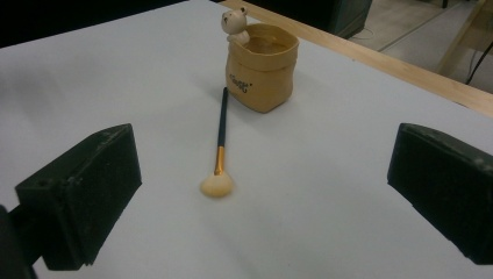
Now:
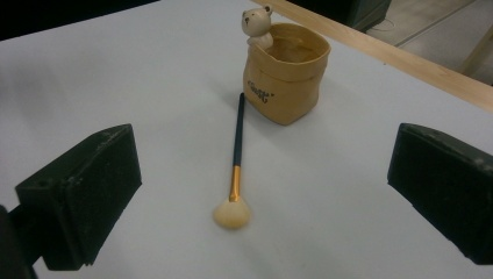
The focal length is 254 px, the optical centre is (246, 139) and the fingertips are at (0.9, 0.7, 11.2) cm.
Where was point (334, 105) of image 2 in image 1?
[309, 96]
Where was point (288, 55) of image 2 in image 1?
[264, 50]
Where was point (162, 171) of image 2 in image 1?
[155, 155]
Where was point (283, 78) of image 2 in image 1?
[258, 68]
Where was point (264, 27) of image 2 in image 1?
[241, 25]
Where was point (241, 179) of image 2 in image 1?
[225, 157]
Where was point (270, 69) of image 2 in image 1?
[247, 61]
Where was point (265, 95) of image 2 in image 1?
[245, 86]
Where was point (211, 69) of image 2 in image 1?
[196, 68]
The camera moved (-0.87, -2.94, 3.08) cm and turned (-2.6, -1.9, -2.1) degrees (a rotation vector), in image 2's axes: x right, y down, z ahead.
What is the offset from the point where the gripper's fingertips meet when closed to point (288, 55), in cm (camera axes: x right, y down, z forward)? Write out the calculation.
Same point in image 1: (264, 50)
Lens distortion: small, but the point shifts too little to triangulate reliably
Depth by eye ≈ 28.0 cm
Right of the camera = (x - centre x) * depth / focal length = (288 - 246) * 28.0 / 254 = 4.6 cm
Down from the camera = (y - centre y) * depth / focal length = (55 - 139) * 28.0 / 254 = -9.3 cm
Offset = (right, down, depth) - fingertips = (4.6, -9.3, 28.0) - (0.9, 0.7, 11.2) = (3.7, -10.0, 16.8) cm
Would the fingertips close on that exact spot? no
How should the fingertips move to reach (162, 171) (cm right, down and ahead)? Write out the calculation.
Same point in image 1: (155, 155)
Lens distortion: small
Without the rotation = (155, 155) rotated by (2.6, 1.9, 2.1) degrees = (164, 140)
Shift in y = 140 - 171 = -31 px
Pixels from centre = 140 - 139 = 1 px
Depth = (focal length * move down - pixels from centre * move ahead) / shift = (254 * (-2.94) - 1 * 3.08) / (-31) = (-746.76 - 3.08) / (-31) = -749.84 / (-31) = 24.2 cm
Right of the camera = (x - centre x) * depth / focal length = (162 - 246) * 24.2 / 254 = -8.0 cm
Down from the camera = (y - centre y) * depth / focal length = (171 - 139) * 24.2 / 254 = 3.0 cm
Offset = (right, down, depth) - fingertips = (-8.0, 3.0, 24.2) - (0.9, 0.7, 11.2) = (-8.9, 2.3, 13.0) cm
Would the fingertips close on that exact spot? no
